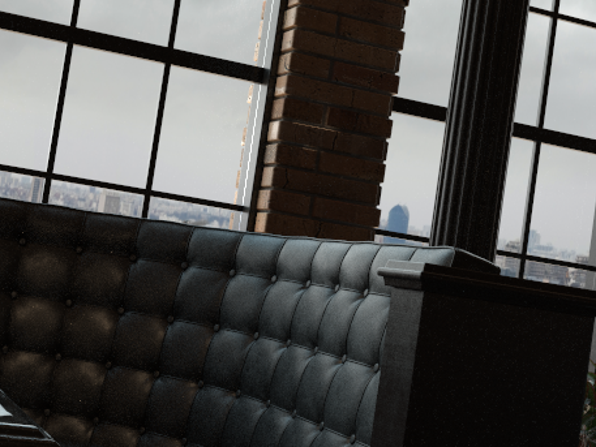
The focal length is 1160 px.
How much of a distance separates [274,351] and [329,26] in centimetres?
169

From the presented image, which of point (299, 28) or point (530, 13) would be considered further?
point (530, 13)

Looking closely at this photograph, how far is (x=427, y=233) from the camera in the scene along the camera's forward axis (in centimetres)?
492

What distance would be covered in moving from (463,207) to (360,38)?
1.31 meters

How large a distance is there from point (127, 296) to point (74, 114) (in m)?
0.99

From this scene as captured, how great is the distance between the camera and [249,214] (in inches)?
178

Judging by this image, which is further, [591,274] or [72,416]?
[591,274]

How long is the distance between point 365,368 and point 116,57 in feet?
6.76

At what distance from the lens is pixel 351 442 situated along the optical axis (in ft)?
8.93

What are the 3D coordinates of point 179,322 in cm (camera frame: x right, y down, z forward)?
(-37, 31, 355)

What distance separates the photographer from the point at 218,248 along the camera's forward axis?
3563 millimetres

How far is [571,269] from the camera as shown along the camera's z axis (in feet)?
17.1

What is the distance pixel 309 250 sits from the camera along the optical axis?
10.8ft

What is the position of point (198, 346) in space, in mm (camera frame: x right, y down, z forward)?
(-300, 369, 3482)

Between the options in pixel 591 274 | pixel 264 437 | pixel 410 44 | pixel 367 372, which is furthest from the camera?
pixel 591 274

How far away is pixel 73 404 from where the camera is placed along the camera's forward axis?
3.55 m

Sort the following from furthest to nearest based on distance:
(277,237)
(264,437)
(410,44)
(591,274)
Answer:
1. (591,274)
2. (410,44)
3. (277,237)
4. (264,437)

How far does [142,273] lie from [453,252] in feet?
4.29

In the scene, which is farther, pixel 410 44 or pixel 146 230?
pixel 410 44

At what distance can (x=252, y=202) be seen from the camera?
14.8 feet

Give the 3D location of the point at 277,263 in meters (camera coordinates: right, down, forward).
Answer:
(-0.06, 0.12, 3.40)

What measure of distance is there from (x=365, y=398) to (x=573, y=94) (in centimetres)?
288

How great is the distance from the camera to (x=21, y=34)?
4.23 m
